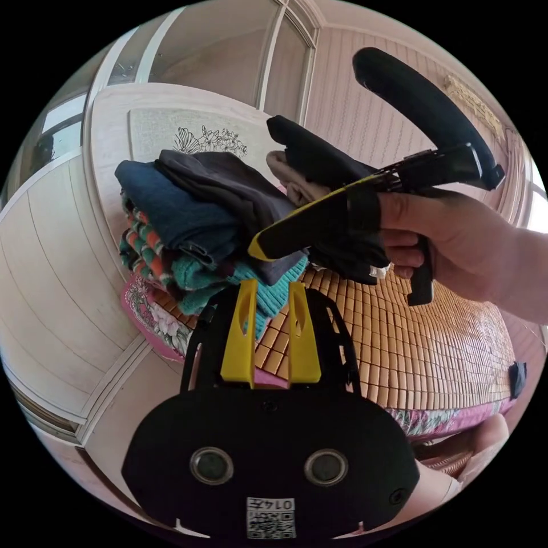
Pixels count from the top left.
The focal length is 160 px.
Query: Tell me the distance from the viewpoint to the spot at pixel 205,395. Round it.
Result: 0.05 metres, roughly.
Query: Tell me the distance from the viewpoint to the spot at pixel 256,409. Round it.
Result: 0.04 metres, roughly.
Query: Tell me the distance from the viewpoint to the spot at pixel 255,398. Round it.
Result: 0.05 metres, roughly.
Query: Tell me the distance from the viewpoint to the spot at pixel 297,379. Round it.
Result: 0.06 metres, roughly.
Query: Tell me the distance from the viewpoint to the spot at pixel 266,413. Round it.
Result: 0.04 metres, roughly.
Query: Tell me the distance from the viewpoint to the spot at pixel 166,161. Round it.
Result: 0.13 metres, roughly.
